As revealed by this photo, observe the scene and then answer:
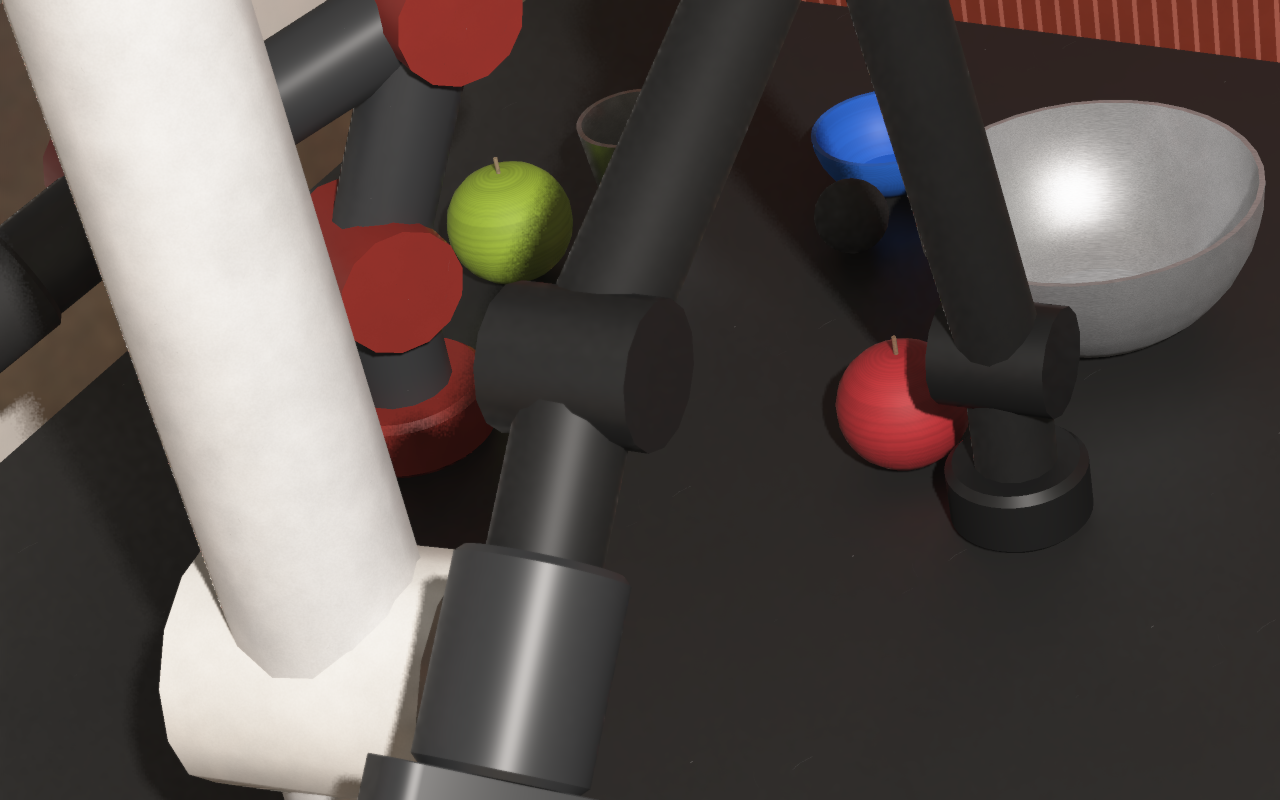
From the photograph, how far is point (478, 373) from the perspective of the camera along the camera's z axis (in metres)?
1.036

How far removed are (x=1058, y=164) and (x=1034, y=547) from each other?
0.960 feet

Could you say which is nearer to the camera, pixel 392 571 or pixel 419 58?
pixel 392 571

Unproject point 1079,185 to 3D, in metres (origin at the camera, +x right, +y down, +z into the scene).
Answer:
(0.245, -0.120, 1.665)

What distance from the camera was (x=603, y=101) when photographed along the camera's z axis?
1.750 metres

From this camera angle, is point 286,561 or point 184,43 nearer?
point 184,43

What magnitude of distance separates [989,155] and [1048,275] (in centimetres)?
33.3

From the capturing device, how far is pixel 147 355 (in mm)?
1068

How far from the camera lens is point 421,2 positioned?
1477 mm

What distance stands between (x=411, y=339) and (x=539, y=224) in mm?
171

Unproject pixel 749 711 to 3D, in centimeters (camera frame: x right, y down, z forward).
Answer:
(5.1, 14.6, 140.3)

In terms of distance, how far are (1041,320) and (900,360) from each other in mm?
115

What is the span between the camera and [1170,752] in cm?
133.2

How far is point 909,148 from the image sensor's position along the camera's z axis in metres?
1.304

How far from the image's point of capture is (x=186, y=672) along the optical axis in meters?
1.171

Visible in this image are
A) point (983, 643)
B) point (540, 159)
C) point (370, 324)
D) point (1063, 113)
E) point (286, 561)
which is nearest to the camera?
point (286, 561)

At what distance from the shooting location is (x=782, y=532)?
59.48 inches
